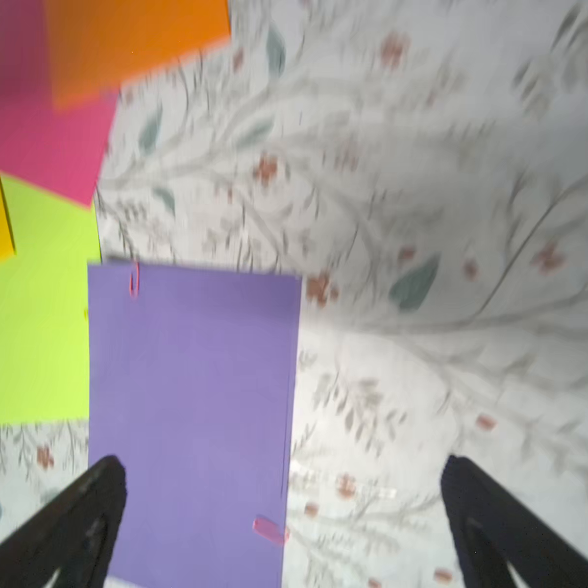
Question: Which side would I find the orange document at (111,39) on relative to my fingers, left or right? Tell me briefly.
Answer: Should be left.

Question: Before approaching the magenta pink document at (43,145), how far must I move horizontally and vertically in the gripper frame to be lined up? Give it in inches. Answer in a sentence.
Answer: The gripper should go 7.5 inches left and 2.6 inches up.

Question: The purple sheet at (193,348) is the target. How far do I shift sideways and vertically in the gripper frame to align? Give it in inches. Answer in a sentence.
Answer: To center the purple sheet at (193,348) on the tool axis, the gripper moves 2.5 inches left and 1.6 inches down.

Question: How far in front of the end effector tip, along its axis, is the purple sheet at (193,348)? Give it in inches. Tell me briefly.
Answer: 4.5 inches or so.

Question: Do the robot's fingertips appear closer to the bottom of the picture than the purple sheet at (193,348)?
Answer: Yes.

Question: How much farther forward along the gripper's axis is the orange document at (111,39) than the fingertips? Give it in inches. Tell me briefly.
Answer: The orange document at (111,39): 8.7 inches.

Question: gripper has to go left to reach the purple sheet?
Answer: Yes.

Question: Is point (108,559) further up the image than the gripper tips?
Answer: No.

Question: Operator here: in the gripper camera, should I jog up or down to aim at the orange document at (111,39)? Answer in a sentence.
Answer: Go up.

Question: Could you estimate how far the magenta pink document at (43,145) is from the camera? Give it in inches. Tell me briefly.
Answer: Close to 10.0 inches.

